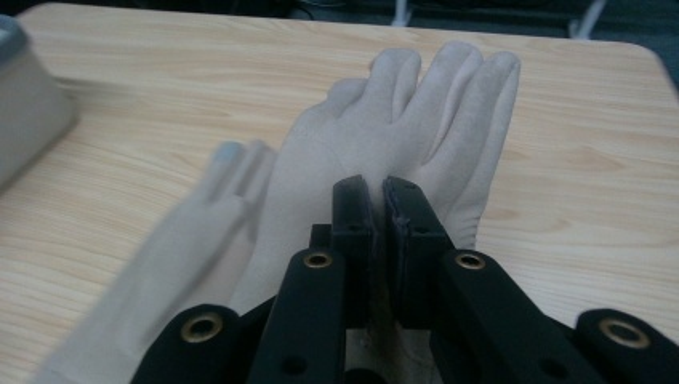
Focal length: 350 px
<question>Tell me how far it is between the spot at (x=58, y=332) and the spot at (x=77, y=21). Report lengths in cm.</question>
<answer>45.5</answer>
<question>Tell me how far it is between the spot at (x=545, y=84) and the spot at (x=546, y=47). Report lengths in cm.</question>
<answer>6.9</answer>
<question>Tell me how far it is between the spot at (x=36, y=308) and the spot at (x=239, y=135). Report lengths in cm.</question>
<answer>18.5</answer>
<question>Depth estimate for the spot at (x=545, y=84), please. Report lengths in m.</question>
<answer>0.332</answer>
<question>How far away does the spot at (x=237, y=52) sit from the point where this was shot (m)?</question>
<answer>0.400</answer>
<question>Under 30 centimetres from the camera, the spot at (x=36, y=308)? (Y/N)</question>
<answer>Y</answer>
